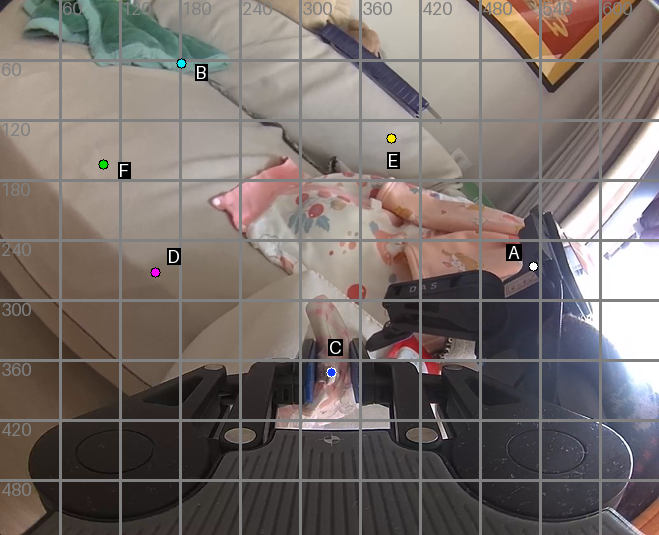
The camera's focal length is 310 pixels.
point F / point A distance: 16.7 inches
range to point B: 21.3 inches
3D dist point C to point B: 30.0 inches
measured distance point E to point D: 26.8 inches
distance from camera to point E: 29.5 inches
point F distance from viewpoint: 10.9 inches
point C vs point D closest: point C
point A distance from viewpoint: 5.6 inches
